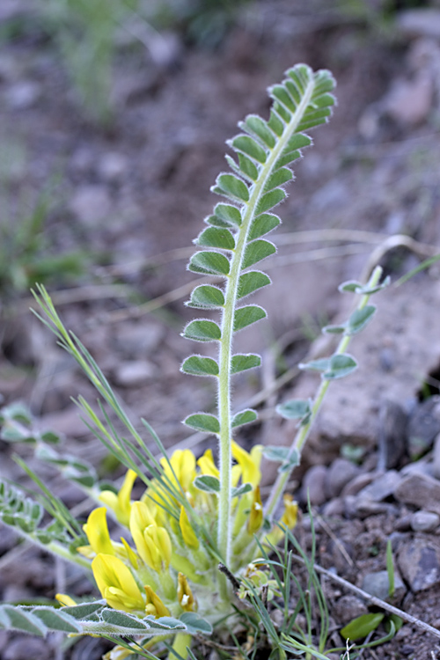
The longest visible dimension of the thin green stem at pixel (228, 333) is 6 in.
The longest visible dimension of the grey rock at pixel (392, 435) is 1 in.
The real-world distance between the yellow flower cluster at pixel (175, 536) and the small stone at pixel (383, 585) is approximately 3 in.
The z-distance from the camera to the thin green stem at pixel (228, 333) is 11 in.
